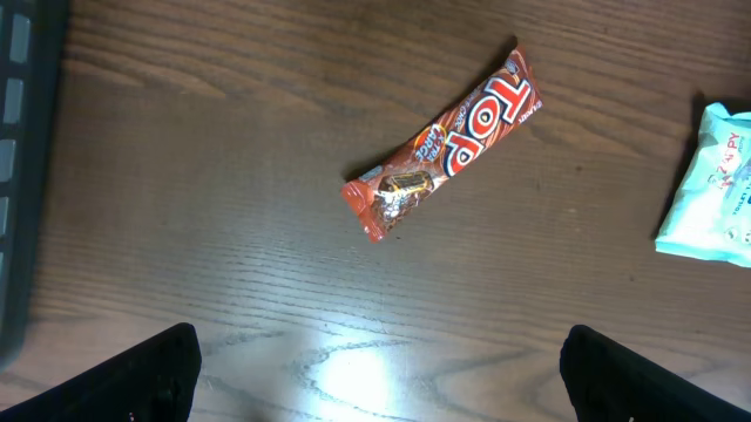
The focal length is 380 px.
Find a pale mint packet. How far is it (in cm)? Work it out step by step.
Position in the image: (705, 230)
Edges: (702, 258), (727, 111)
Size in pixels = √((727 - 702)² + (258 - 111)²) = 149 px
Physical size ≈ 12.7 cm
Depth = focal length · physical size / size in pixels = 380 · 12.7 / 149 = 32.4 cm
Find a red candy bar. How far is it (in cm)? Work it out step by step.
Position in the image: (392, 188)
Edges: (358, 216), (533, 76)
Size in pixels = √((533 - 358)² + (216 - 76)²) = 224 px
Physical size ≈ 16.9 cm
Depth = focal length · physical size / size in pixels = 380 · 16.9 / 224 = 28.7 cm
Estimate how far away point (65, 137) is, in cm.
27.7
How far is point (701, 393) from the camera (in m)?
0.061
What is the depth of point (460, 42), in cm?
29.5
